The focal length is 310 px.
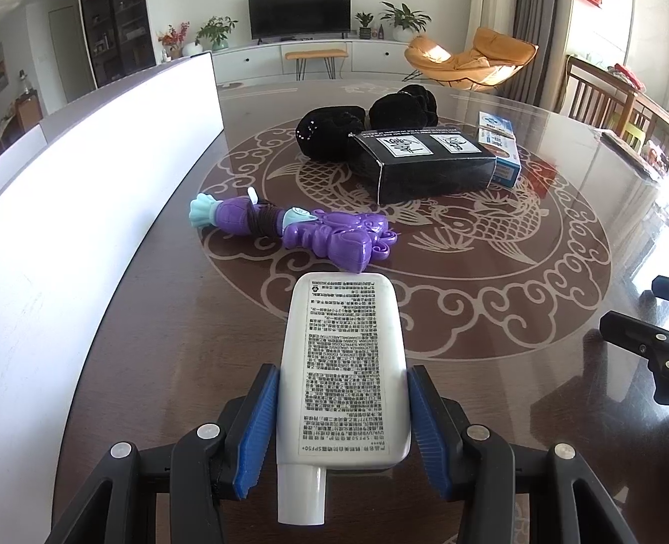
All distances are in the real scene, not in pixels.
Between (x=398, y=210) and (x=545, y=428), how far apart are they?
0.156m

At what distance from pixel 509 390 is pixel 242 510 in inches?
4.86

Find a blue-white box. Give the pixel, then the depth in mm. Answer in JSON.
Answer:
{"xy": [500, 148], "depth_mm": 233}

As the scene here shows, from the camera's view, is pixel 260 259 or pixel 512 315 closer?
pixel 512 315

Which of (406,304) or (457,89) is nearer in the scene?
(406,304)

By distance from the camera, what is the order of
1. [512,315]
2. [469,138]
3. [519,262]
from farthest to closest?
[469,138], [519,262], [512,315]

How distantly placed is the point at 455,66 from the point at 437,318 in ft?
6.146

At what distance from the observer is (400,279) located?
160 millimetres

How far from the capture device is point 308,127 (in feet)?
0.755

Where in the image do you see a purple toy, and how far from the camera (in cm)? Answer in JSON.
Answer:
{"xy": [312, 229], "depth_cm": 14.9}

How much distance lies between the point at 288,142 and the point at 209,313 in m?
0.196

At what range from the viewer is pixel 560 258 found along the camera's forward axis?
0.564 feet

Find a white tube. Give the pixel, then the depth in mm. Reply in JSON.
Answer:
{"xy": [342, 368], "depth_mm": 110}

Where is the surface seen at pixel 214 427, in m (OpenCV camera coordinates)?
(-0.033, 0.042, 0.072)

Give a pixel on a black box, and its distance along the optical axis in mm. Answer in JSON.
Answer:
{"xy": [422, 162], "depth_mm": 185}

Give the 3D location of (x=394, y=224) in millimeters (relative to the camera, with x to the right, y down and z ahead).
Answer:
(37, -30, 190)

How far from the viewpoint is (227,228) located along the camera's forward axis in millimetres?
173

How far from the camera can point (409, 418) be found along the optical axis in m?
0.098

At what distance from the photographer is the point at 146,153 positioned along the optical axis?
0.180m

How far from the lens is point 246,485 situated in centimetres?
6.1

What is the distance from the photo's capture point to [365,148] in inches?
7.65

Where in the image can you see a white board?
[72,187]
